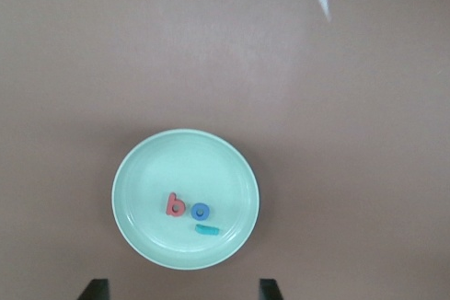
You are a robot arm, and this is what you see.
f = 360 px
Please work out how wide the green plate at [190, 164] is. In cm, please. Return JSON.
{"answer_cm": 20}
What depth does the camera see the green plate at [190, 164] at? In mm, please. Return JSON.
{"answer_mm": 490}
